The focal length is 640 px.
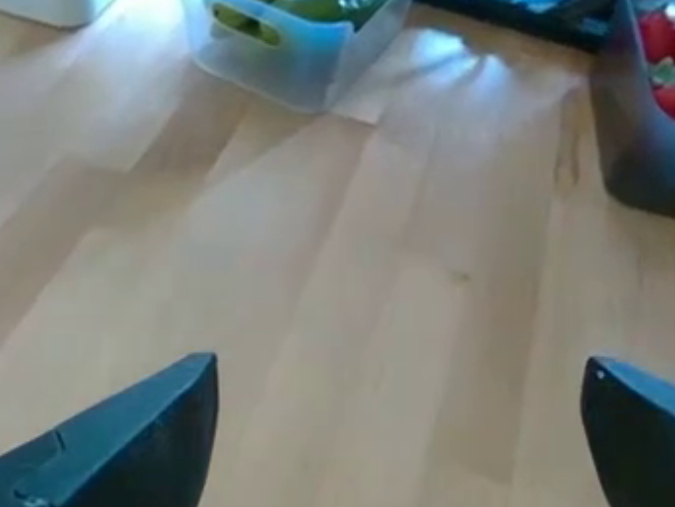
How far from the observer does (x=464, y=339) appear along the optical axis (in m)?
0.385

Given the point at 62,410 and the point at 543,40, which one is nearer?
the point at 62,410

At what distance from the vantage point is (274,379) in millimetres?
352

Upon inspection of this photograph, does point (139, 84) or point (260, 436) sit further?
point (139, 84)

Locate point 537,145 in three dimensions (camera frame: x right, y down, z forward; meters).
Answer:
(0.157, -0.084, 0.507)

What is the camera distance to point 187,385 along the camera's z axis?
0.308 ft

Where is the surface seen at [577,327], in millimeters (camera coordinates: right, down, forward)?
(151, 47, 402)

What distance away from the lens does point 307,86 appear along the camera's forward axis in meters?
0.474

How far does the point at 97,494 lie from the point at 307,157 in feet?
1.334

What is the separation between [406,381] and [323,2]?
0.271m

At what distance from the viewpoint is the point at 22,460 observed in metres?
0.071

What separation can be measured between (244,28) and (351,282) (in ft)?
0.656

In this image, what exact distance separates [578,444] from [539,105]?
0.297 m

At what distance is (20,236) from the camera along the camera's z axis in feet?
1.271

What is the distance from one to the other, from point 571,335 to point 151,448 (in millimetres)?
361

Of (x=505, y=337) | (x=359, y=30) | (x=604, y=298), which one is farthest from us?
(x=359, y=30)

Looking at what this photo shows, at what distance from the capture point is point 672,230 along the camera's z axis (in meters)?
0.469

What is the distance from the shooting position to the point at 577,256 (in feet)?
1.443

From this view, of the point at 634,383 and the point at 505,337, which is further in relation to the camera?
the point at 505,337

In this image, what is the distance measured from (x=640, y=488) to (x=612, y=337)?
1.117 feet

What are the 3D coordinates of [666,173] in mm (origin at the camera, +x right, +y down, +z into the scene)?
(228, -55, 446)

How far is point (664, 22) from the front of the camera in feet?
1.678

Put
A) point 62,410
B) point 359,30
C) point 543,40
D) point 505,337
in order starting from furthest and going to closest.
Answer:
point 543,40, point 359,30, point 505,337, point 62,410
